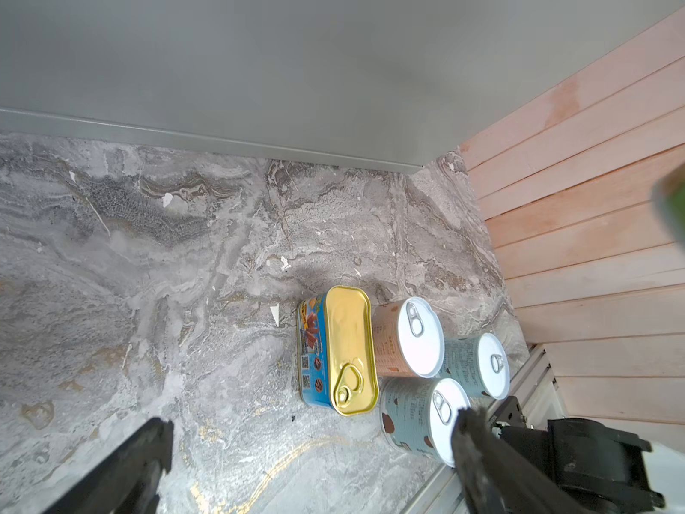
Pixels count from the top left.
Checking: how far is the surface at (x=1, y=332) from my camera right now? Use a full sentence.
The range from the camera to the surface at (x=1, y=332) is 14.3 centimetres.
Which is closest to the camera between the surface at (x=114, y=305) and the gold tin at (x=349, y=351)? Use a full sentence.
Weighing the surface at (x=114, y=305) against the gold tin at (x=349, y=351) for camera distance, the nearer is the surface at (x=114, y=305).
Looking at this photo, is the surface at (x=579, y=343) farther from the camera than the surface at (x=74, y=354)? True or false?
True
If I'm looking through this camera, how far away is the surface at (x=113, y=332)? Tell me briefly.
The surface at (x=113, y=332) sits 17.8 centimetres from the camera.
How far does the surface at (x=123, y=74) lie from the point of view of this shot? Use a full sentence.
In this image, the depth of the surface at (x=123, y=74) is roughly 16.5 centimetres.
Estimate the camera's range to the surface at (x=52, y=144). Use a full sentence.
The camera is separated from the surface at (x=52, y=144) by 18.2 centimetres.
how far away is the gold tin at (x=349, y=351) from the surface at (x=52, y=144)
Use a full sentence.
As the crow flies, the surface at (x=52, y=144) to the gold tin at (x=349, y=351) is 26.7 centimetres.
